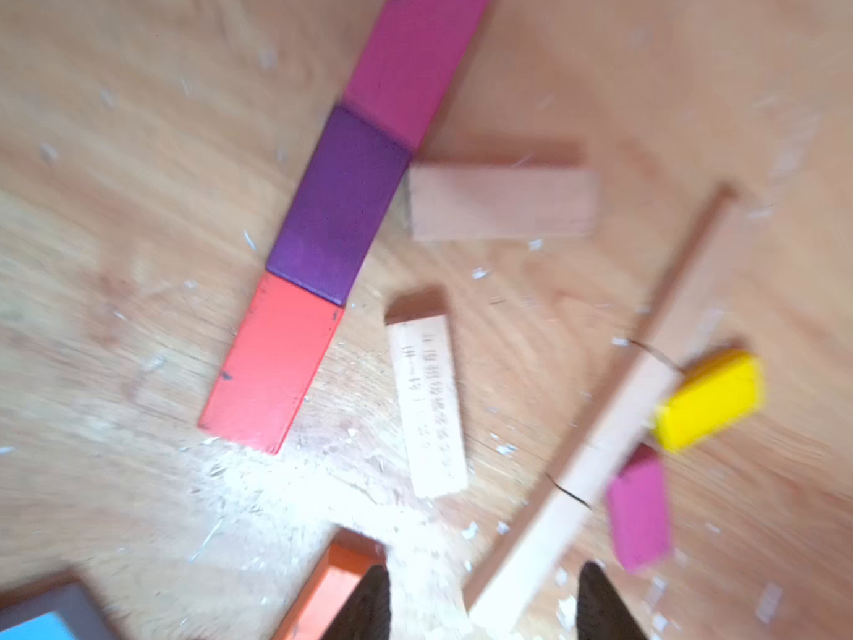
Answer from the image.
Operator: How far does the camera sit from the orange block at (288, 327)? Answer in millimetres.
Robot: About 156 millimetres from the camera.
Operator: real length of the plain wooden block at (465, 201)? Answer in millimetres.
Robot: I make the plain wooden block at (465, 201) about 83 millimetres.
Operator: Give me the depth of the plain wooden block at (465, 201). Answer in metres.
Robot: It's about 0.167 metres away.
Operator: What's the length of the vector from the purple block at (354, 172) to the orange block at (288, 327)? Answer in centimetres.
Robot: roughly 5.9 centimetres
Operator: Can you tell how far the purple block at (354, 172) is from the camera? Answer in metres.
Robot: I'd estimate 0.152 metres.
